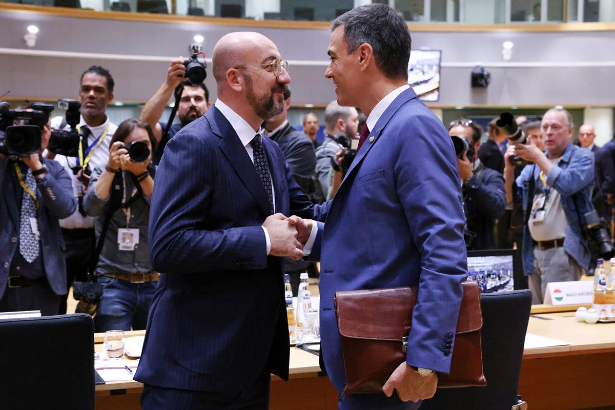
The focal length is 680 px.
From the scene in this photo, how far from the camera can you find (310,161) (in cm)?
423

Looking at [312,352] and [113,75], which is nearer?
[312,352]

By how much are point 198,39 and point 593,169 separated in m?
7.87

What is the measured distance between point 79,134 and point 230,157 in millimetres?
2027

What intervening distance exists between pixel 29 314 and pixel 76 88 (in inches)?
348

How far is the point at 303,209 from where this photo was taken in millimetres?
2297

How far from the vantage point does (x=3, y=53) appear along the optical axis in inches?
390

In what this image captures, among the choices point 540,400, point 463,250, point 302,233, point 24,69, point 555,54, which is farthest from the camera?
point 555,54

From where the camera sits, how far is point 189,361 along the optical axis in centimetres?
183

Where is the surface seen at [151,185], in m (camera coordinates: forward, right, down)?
(3.46, -0.80, -0.10)

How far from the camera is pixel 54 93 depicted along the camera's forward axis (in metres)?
10.4

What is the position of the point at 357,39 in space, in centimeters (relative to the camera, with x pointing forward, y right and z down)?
(183, 14, -45)

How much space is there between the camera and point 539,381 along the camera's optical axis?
10.4 ft

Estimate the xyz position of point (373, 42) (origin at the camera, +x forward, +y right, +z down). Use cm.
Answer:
(181, 18, -43)

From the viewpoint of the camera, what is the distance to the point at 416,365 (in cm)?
158

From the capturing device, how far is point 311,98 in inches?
463

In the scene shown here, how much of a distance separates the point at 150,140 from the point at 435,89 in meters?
9.01

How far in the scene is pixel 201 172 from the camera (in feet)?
6.07

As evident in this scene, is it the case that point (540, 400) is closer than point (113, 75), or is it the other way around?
point (540, 400)

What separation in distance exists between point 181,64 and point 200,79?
16cm

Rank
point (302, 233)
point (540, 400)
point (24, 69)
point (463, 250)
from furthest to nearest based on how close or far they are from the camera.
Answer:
point (24, 69) → point (540, 400) → point (302, 233) → point (463, 250)

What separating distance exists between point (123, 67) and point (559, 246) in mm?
8040

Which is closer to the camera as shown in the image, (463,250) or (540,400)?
(463,250)
